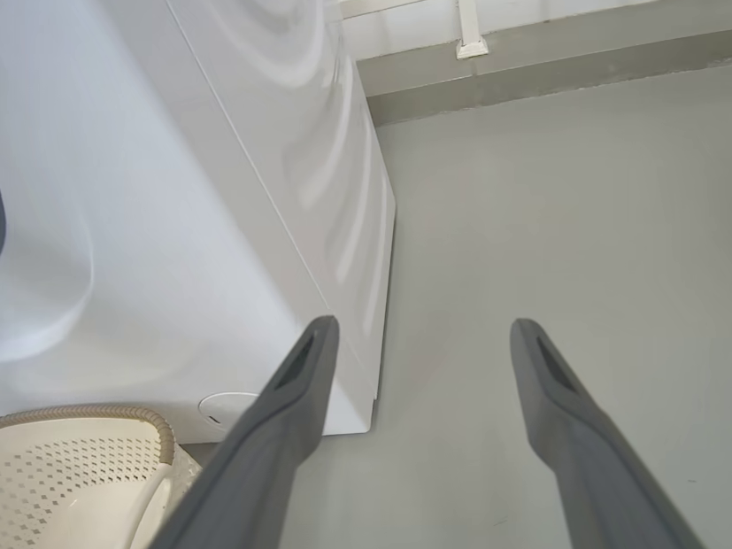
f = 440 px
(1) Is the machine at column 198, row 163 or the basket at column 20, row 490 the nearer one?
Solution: The machine is closest.
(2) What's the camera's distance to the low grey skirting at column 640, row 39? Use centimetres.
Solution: It's roughly 78.7 cm from the lens.
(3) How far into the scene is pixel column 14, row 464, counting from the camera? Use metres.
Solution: 0.503 m.
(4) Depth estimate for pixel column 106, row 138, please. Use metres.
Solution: About 0.230 m.
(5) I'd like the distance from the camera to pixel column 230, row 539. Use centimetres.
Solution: Roughly 5.8 cm.
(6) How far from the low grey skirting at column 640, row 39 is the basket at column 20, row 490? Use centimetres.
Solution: Roughly 120.7 cm.
